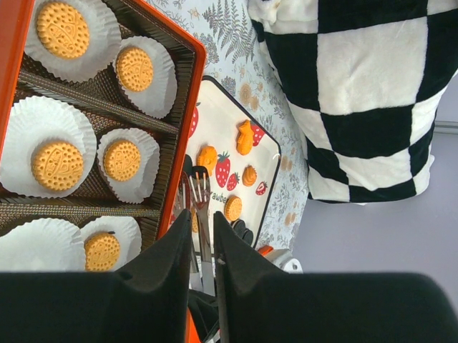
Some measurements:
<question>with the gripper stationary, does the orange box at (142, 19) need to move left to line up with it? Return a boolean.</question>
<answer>false</answer>
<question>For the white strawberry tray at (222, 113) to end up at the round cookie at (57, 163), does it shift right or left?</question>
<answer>left</answer>
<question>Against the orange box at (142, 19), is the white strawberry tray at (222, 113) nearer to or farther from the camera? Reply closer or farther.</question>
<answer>farther</answer>
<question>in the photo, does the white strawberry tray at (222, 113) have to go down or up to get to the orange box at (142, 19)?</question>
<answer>up</answer>
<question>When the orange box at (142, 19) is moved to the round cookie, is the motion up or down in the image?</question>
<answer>down</answer>
